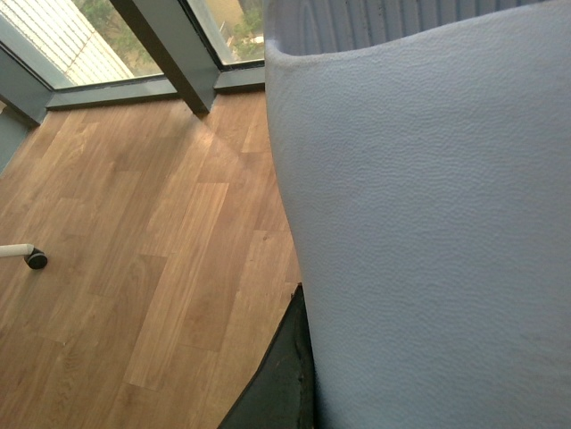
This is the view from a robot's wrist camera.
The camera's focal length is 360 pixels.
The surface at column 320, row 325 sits 71 mm from the camera.
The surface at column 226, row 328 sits 747 mm from the camera.
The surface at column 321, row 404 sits 66 mm from the camera.
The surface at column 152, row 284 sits 879 mm from the camera.
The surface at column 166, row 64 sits 1034 mm from the camera.
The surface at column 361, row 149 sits 62 mm from the camera.
